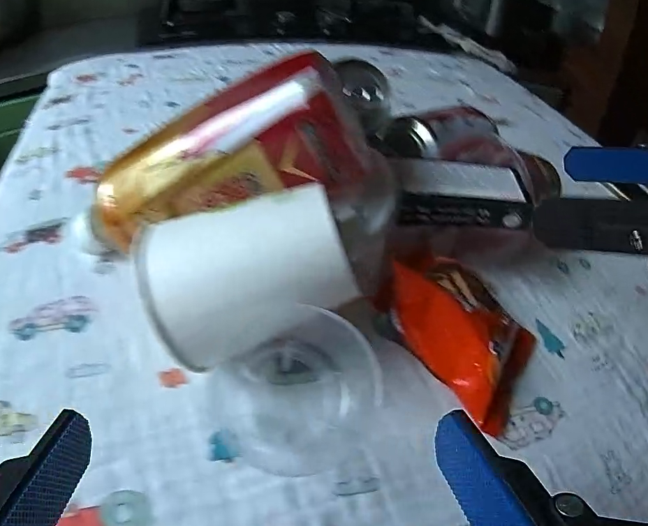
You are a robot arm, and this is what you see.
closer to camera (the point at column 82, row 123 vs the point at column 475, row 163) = point at column 475, row 163
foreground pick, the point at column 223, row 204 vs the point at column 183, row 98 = point at column 223, row 204
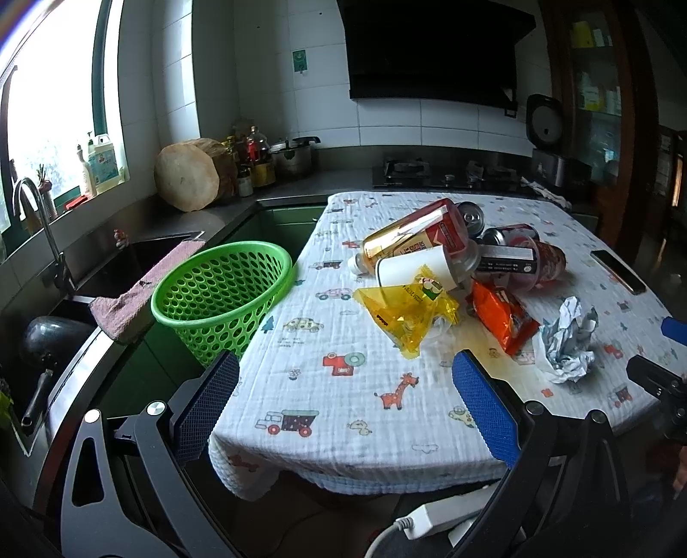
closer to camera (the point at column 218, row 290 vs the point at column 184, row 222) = point at column 218, row 290
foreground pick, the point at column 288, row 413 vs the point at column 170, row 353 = point at column 288, row 413
